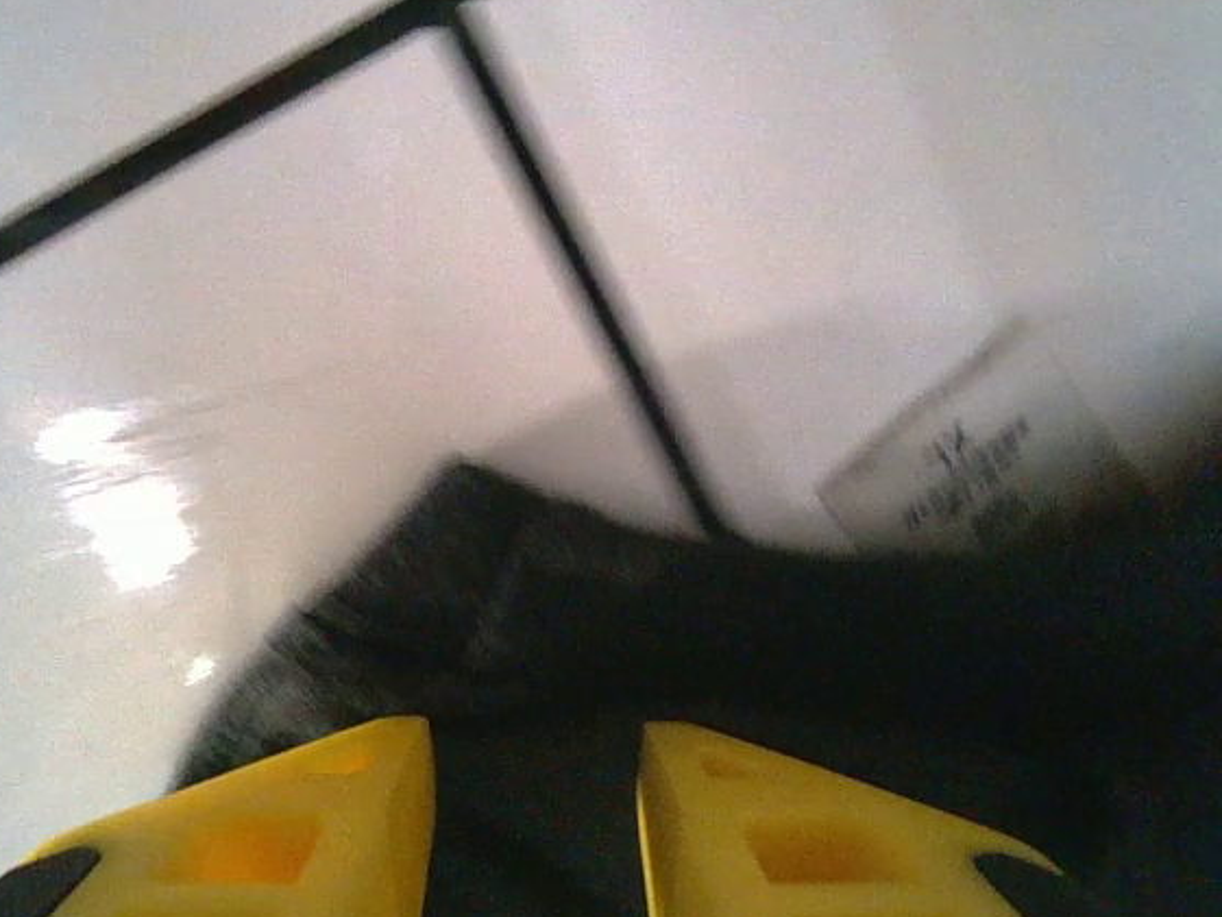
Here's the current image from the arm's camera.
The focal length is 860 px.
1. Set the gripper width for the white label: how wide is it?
2.9 cm, roughly.
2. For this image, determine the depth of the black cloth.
Somewhere near 10.2 cm.
